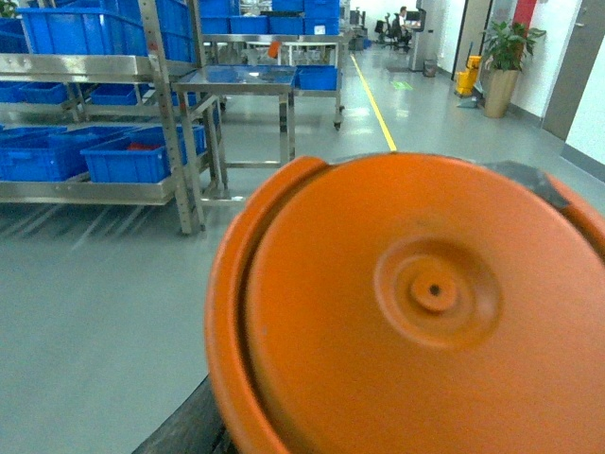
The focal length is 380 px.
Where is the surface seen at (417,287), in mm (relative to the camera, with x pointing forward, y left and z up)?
(70, -20, -9)

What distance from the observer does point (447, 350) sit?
66mm

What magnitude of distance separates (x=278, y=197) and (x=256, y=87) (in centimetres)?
178.2

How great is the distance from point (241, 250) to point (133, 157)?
1888mm

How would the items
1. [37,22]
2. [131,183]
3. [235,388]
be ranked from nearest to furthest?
[235,388], [37,22], [131,183]

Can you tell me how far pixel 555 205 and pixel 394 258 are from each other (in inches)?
1.35

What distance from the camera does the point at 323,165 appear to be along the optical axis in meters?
0.084

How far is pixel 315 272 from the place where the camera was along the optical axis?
7.4 centimetres

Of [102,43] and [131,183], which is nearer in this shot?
[102,43]

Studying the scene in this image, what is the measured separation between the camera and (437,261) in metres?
0.073

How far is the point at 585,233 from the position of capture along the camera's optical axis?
0.074m

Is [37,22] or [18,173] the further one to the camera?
[18,173]

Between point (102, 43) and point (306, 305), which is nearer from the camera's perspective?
point (306, 305)

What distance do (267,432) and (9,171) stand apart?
2286 millimetres

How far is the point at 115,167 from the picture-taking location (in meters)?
1.765

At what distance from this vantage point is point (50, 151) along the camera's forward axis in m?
1.763

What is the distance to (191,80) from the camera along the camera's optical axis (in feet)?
5.893

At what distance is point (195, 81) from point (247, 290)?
6.301 ft

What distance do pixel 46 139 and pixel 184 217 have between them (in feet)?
3.174

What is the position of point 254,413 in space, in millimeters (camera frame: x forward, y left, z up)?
(63, 9, -30)

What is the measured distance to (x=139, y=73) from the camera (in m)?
1.529

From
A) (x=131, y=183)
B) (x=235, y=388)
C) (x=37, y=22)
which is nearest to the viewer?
(x=235, y=388)

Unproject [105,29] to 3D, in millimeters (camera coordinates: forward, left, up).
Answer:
(1446, 785, 794)
